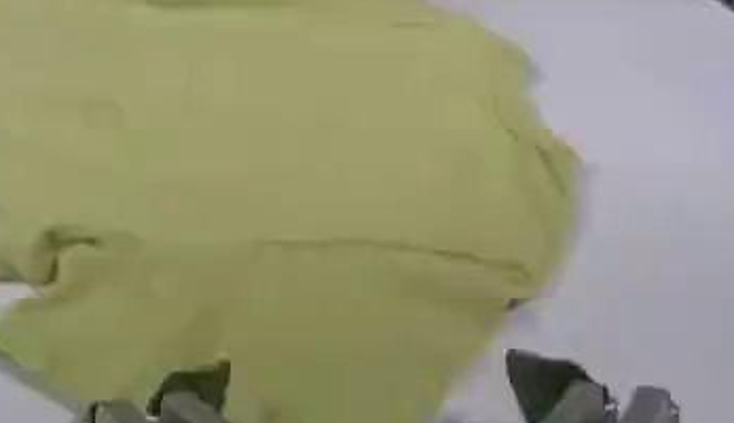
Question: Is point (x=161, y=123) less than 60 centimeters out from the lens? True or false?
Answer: true

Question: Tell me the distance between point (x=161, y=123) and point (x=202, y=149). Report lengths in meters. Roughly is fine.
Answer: ~0.04 meters

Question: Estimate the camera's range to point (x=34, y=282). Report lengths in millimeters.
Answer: ~283 millimeters

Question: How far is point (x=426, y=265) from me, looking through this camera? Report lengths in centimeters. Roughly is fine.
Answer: ~30 centimeters

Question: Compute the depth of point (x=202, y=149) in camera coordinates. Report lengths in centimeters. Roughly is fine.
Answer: ~38 centimeters

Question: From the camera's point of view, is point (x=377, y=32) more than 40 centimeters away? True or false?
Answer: true

